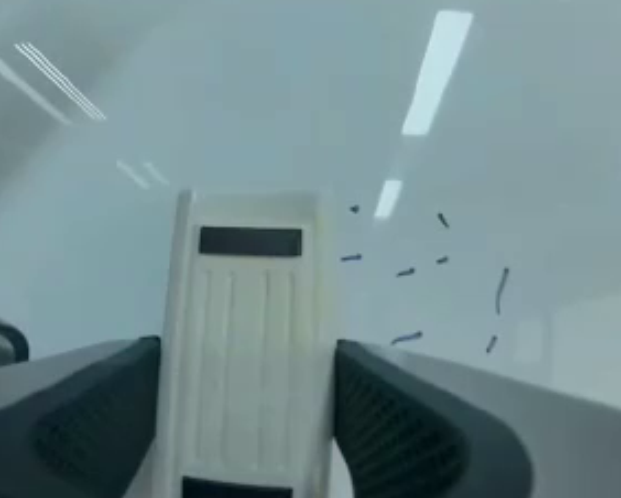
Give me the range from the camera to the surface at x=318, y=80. 183 mm
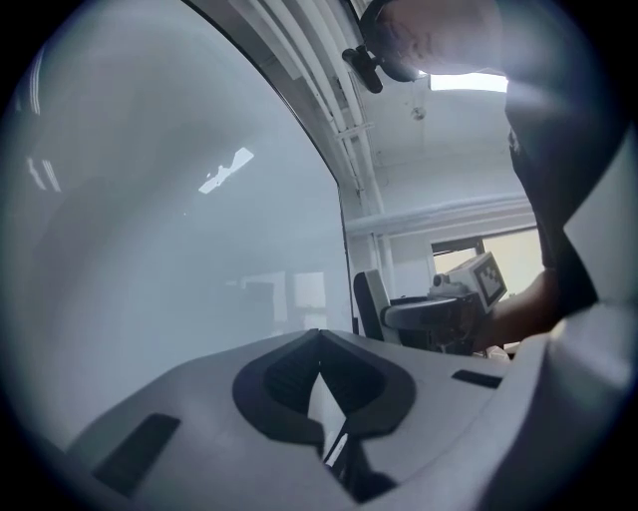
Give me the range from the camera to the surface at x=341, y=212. 601 mm
